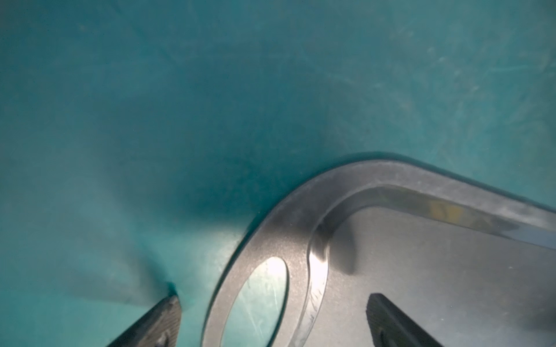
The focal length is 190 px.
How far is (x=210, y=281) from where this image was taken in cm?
9.2

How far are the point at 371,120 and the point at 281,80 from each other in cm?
3.7

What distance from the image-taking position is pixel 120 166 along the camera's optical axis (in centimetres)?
6.8

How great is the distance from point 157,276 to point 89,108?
6.7 centimetres

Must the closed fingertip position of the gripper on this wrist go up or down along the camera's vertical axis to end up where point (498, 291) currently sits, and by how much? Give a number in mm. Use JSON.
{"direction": "down", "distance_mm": 18}

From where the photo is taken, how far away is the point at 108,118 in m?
0.062

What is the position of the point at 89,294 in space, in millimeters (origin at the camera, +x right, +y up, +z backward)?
(-82, -46, -86)

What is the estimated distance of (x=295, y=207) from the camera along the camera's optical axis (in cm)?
8.4

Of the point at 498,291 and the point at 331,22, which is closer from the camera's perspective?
the point at 331,22

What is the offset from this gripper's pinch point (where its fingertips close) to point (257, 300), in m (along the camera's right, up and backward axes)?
(-0.009, -0.007, -0.007)

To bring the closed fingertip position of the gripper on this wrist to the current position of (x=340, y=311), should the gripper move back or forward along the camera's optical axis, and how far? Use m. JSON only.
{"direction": "forward", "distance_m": 0.020}

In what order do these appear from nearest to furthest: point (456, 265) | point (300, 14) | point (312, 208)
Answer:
point (300, 14) → point (312, 208) → point (456, 265)

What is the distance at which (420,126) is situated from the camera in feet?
0.257

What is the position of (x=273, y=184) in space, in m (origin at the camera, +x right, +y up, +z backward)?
(-0.001, 0.000, -0.079)

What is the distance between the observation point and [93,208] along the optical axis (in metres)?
0.072

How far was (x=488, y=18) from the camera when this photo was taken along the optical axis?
0.067 m

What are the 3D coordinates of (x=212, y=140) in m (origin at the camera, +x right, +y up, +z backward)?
(-0.022, 0.014, -0.069)

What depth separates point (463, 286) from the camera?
0.123 meters

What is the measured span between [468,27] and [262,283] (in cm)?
12.6

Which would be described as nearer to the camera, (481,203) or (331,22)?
(331,22)

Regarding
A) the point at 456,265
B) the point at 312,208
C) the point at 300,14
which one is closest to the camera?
the point at 300,14

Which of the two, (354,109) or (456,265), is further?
(456,265)

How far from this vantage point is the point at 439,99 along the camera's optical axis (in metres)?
0.075

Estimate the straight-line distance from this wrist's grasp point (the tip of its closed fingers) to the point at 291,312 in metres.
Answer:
0.023

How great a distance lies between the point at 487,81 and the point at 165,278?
15.3 cm

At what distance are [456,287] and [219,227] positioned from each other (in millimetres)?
151

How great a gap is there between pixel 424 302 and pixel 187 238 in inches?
5.83
